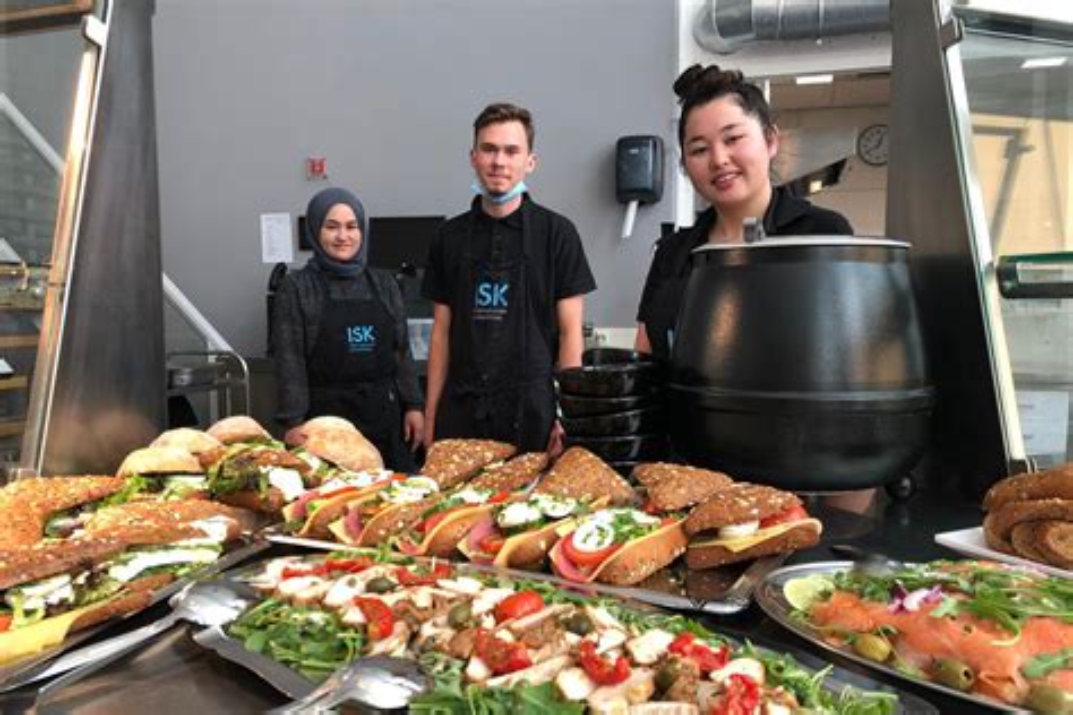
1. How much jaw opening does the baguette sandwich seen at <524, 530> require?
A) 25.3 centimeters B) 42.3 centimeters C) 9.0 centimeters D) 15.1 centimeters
C)
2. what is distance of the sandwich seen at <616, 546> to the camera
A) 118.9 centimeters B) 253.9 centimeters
A)
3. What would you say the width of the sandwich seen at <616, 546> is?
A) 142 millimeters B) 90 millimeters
B)
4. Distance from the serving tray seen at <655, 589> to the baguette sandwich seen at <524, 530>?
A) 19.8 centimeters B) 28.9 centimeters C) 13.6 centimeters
A)
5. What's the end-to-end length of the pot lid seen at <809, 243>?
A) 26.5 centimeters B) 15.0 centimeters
A)
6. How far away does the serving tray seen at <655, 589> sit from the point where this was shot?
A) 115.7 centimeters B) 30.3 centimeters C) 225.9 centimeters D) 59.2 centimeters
A)
